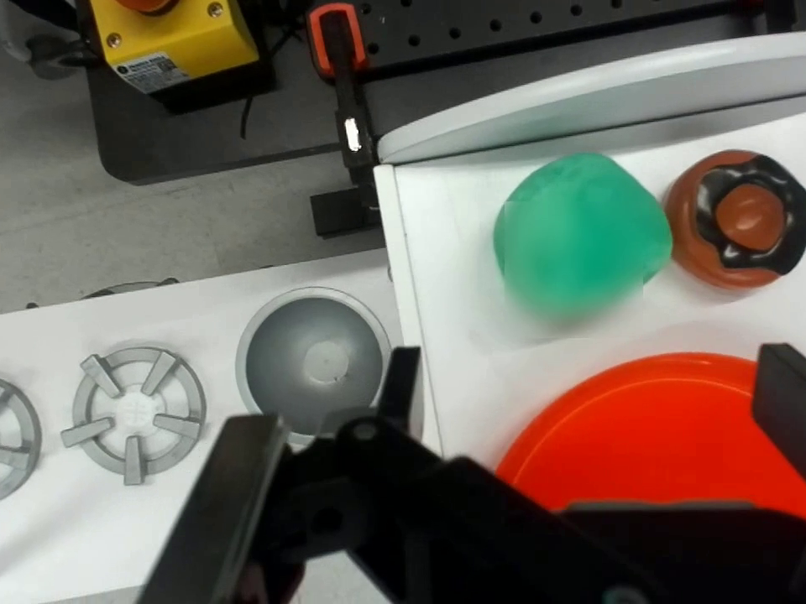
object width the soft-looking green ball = 63 mm
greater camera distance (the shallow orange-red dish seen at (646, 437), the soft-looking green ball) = the shallow orange-red dish
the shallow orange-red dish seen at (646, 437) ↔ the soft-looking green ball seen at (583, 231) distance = 105 mm
